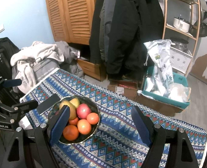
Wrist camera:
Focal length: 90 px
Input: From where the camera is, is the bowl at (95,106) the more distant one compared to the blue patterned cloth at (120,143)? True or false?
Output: true
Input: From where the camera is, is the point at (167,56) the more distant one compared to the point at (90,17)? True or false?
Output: false
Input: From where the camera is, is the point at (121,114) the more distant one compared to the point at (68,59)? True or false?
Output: false
